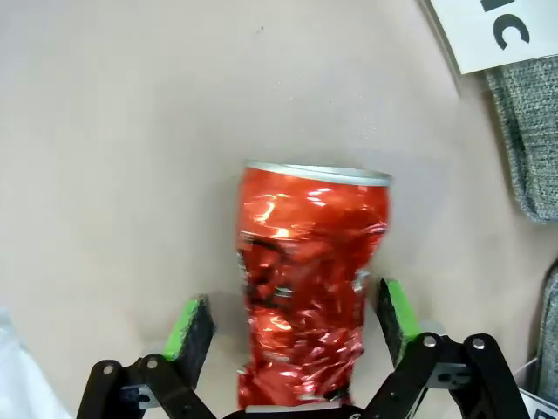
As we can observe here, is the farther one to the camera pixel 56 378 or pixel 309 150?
pixel 56 378

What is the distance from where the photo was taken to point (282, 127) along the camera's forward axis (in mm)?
128

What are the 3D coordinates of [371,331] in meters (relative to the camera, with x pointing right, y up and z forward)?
(0.047, -0.059, 0.147)

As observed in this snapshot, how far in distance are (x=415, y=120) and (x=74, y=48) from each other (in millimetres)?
167

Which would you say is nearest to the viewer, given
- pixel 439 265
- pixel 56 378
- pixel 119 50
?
pixel 119 50

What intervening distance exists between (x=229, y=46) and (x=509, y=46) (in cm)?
11.4

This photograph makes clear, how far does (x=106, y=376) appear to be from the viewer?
82 mm

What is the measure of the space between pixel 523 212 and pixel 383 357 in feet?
0.36

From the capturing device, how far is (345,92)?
4.91 inches

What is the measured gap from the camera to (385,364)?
6.01 inches

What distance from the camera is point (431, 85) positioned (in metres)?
0.12

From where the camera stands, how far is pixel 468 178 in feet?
0.43

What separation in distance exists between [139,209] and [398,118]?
0.12 m

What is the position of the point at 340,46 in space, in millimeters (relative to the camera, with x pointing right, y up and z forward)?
(26, 71, 120)

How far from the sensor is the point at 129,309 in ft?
0.48

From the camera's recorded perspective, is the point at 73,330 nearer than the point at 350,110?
No

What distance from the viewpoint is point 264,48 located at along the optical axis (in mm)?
121
